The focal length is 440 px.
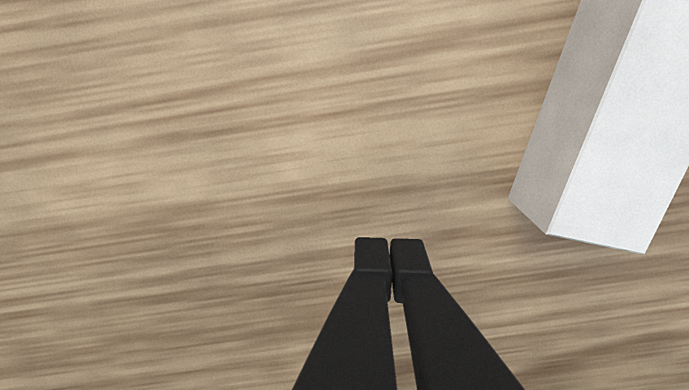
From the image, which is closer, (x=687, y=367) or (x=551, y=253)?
(x=551, y=253)

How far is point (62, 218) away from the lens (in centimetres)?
19.3

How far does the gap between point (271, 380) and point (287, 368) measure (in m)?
0.01

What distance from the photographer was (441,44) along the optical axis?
0.17 m

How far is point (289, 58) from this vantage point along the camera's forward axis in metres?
0.17

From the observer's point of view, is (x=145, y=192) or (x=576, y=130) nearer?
(x=576, y=130)

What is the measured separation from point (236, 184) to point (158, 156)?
0.110ft

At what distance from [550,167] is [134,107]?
163mm

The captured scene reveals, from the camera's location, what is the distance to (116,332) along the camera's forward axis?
0.700 ft

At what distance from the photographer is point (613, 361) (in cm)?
22.3

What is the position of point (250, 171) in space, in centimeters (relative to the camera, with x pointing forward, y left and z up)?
(18.7, 4.0, 1.0)

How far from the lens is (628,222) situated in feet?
0.51

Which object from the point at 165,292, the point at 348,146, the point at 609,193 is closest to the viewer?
the point at 609,193

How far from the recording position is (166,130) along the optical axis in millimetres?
181

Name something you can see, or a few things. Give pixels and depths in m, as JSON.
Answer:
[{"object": "box", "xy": [611, 126], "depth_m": 0.144}]

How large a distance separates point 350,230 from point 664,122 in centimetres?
12.1

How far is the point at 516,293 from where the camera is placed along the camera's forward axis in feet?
0.69

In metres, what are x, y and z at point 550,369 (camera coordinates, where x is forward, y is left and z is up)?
(0.225, -0.105, -0.088)
